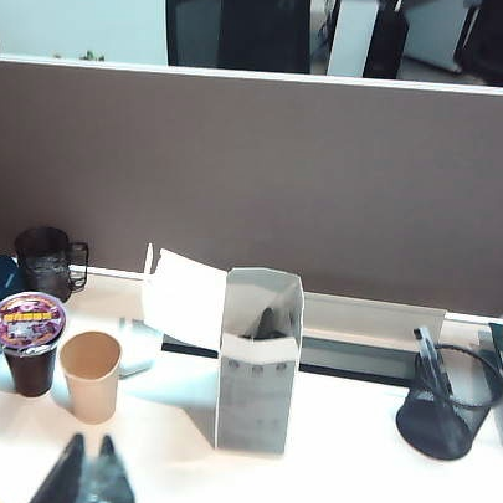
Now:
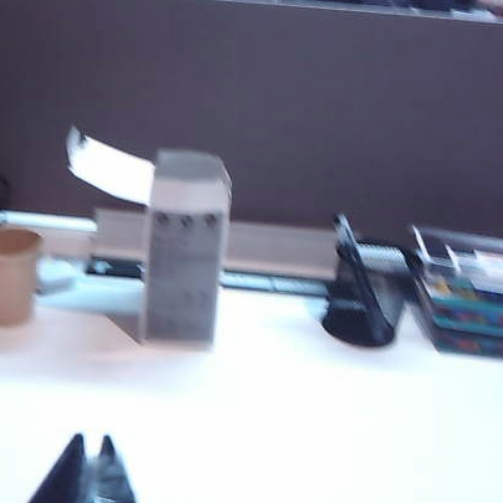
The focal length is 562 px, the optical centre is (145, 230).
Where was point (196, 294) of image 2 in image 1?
[268, 422]
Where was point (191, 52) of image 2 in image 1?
[270, 134]
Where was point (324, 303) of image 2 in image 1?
[401, 391]
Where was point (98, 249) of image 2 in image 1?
hidden
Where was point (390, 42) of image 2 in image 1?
[495, 126]
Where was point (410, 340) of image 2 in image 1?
[488, 450]
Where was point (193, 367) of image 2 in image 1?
[263, 481]
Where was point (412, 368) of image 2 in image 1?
[483, 487]
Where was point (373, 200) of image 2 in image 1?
[463, 272]
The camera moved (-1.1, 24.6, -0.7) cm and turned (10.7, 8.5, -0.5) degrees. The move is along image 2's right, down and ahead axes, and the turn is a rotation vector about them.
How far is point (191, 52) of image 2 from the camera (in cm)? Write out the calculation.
Same point in image 1: (270, 134)
Lens distortion: small
Without the rotation = (270, 134) rotated by (-10.7, -8.5, 0.5) degrees = (184, 242)
Parallax in y = 242 − 52 = 190 px
Pixels from centre = 242 − 230 = 12 px
Depth = (focal length × move down − pixels from centre × move ahead) / parallax = (562 × 24.6 − 12 × (-0.7)) / 190 = (13825.2 − (-8.4)) / 190 = 13833.6 / 190 = 72.8 cm
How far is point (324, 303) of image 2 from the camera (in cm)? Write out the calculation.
Same point in image 1: (401, 391)
Lens distortion: small
Without the rotation = (401, 391) rotated by (-10.7, -8.5, 0.5) degrees = (319, 502)
Parallax in y = 502 − 303 = 199 px
Pixels from centre = 502 − 230 = 272 px
Depth = (focal length × move down − pixels from centre × move ahead) / parallax = (562 × 24.6 − 272 × (-0.7)) / 199 = (13825.2 − (-190.4)) / 199 = 14015.6 / 199 = 70.4 cm
